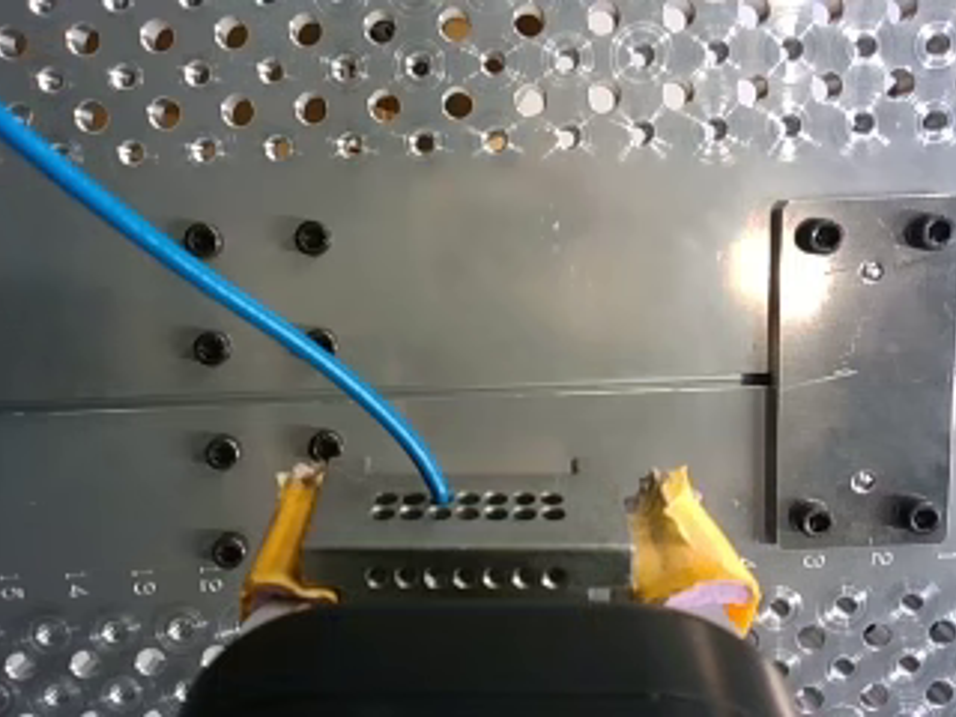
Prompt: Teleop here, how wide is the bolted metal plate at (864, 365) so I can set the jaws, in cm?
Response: Looks like 5.0cm.

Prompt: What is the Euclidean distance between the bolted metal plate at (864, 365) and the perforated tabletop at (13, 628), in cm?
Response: 26.2cm

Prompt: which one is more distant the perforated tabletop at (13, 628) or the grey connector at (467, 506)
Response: Probably the perforated tabletop.

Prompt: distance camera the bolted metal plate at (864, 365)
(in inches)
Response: Approximately 10.0in.

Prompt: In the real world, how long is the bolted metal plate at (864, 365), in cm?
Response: I'd say 9.9cm.

